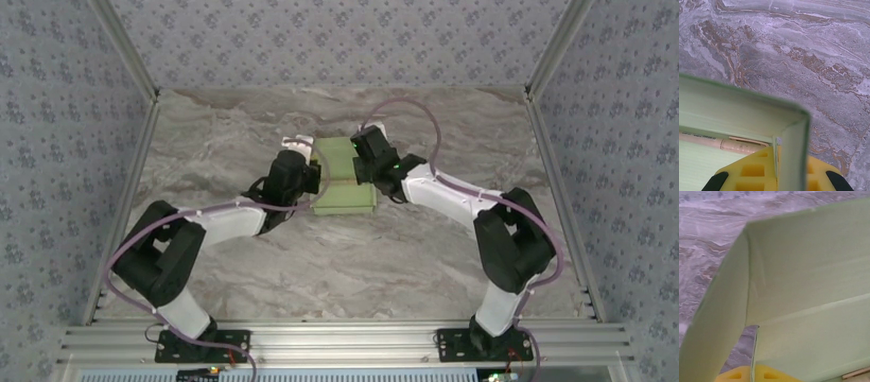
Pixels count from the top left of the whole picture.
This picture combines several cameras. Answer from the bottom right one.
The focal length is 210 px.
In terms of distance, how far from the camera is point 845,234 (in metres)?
0.07

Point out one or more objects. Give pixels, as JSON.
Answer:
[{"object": "paper box", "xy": [833, 276]}]

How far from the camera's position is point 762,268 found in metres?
0.07

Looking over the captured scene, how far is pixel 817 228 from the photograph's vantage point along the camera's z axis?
6.4 centimetres

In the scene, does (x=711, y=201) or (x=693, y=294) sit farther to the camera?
(x=711, y=201)

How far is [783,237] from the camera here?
2.41 inches

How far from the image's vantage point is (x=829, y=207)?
0.06 metres

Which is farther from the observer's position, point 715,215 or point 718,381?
point 715,215

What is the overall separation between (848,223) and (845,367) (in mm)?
151

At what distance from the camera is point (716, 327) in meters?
0.06

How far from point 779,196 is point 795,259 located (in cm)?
38.9

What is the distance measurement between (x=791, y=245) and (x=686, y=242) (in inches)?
11.09

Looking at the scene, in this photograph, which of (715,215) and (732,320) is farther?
(715,215)

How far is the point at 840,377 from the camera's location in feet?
0.66

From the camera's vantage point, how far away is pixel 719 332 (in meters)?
0.06

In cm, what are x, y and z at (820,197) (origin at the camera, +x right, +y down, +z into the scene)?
(8.7, -17.3, 43.7)

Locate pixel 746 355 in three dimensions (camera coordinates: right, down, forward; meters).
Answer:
(-0.028, 0.070, 0.211)
